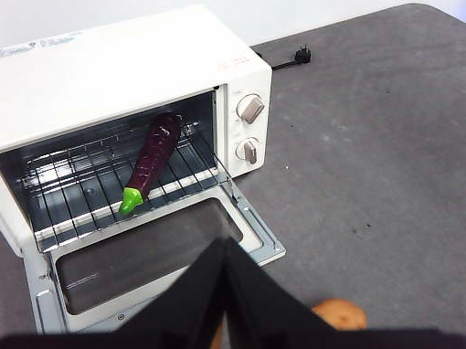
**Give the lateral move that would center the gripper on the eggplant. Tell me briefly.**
Should be 9.3 centimeters left.

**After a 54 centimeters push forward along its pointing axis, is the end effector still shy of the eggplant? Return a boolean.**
False

